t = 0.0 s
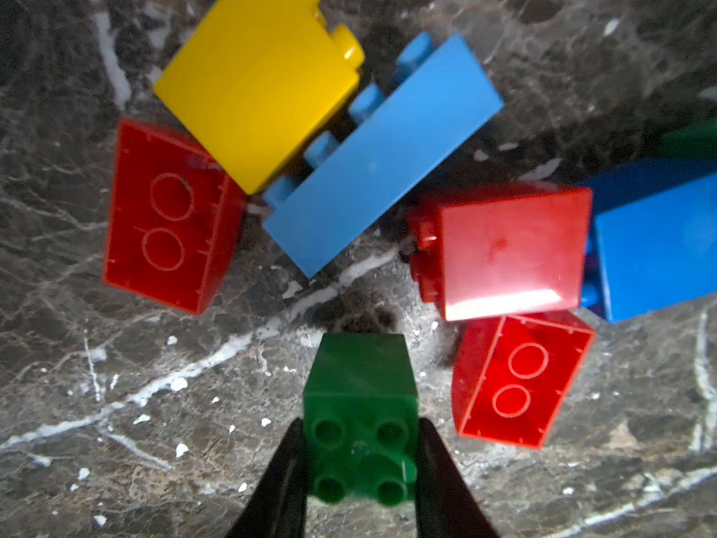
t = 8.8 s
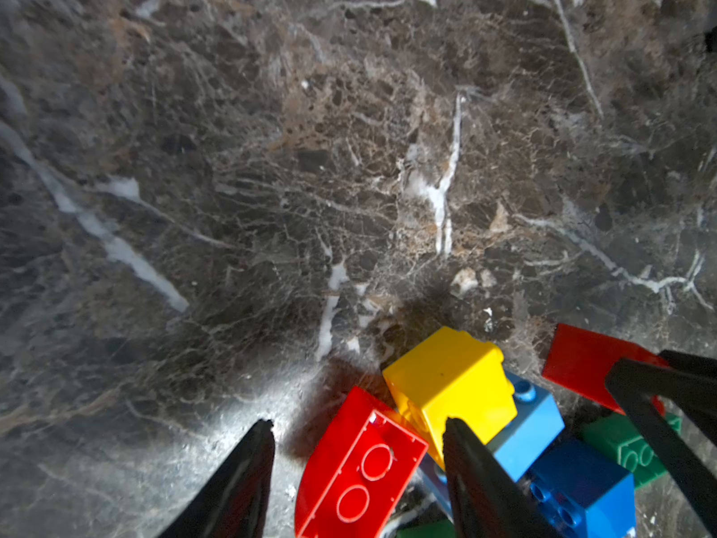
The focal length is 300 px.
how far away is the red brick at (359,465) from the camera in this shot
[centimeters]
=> The depth is 11.4 centimetres.
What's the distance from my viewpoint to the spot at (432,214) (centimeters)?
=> Approximately 14.2 centimetres.
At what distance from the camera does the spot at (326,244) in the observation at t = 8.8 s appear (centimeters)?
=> Somewhere near 12.4 centimetres.
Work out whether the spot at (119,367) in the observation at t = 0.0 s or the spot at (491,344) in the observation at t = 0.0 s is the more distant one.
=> It's the spot at (119,367) in the observation at t = 0.0 s.
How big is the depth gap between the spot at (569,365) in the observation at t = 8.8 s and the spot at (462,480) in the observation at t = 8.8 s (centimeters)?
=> By about 8.6 centimetres.
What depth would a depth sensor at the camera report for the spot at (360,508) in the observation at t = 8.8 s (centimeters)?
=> It's 11.5 centimetres away.
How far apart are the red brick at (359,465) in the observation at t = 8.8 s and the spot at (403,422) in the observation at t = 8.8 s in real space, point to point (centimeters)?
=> It comes to 2.2 centimetres.
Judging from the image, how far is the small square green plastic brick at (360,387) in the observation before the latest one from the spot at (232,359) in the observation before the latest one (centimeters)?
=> Looks like 7.1 centimetres.
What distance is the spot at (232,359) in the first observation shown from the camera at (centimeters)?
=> Approximately 13.0 centimetres.
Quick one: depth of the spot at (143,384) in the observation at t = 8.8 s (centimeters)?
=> Roughly 10.4 centimetres from the viewpoint.
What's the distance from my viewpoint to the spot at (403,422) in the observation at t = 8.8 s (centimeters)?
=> Around 12.3 centimetres.
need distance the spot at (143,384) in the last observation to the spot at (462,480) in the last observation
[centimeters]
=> 10.5 centimetres or so.
